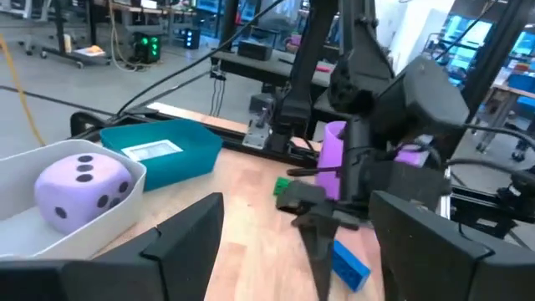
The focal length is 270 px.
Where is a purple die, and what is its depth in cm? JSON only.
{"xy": [84, 184], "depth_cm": 31.0}
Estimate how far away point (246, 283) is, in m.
0.335
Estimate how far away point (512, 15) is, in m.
0.481
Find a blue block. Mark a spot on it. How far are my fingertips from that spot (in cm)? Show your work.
Where the fingertips would meet: at (294, 200), depth ≈ 11.0 cm
Blue block: at (354, 272), depth ≈ 35.6 cm
Forward = object depth − fingertip depth = 35.6 − 11.0 = 24.6 cm
Right of the fingertips ≈ 10.2 cm
Down from the fingertips ≈ 13.8 cm
Straight-line distance = √(forward² + right² + down²) = √(24.6² + 10.2² + 13.8²) = 30.0 cm
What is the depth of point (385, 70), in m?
0.338
